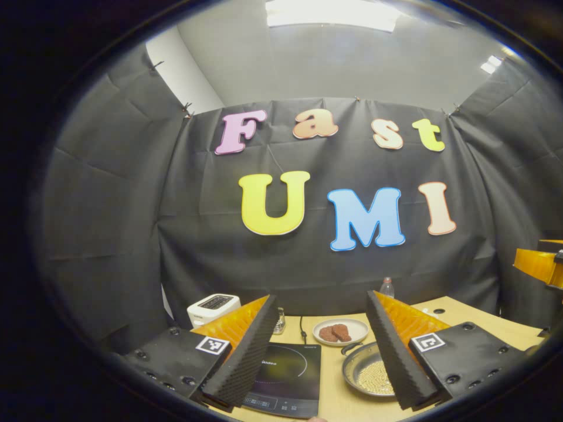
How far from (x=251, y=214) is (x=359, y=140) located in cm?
72.6

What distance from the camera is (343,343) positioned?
450 mm

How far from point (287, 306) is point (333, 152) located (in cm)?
90.8

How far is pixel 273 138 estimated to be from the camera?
0.992m

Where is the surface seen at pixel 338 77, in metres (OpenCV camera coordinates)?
(0.595, -1.940, 1.709)

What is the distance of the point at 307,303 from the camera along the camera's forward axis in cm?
77.1

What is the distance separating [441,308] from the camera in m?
0.487

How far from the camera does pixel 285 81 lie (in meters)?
1.906

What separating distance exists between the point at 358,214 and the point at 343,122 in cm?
63.4

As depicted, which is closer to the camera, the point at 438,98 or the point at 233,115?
the point at 233,115

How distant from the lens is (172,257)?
34.03 inches

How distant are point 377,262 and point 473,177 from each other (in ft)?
2.874

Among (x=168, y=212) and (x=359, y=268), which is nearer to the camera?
(x=359, y=268)

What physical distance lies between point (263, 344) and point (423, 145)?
1264mm

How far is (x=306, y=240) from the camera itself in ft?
2.686

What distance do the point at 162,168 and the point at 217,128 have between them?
446 millimetres

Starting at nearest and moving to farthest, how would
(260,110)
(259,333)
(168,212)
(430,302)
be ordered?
1. (259,333)
2. (430,302)
3. (168,212)
4. (260,110)

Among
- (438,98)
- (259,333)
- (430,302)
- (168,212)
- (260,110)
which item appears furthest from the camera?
(438,98)

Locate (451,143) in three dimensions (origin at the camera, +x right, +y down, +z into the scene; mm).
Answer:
(1081, -530, 772)

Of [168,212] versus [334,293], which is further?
[168,212]

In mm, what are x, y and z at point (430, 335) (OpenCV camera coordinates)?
(64, 67, 46)

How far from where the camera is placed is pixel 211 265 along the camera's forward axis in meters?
0.851

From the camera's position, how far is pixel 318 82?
1.859 m
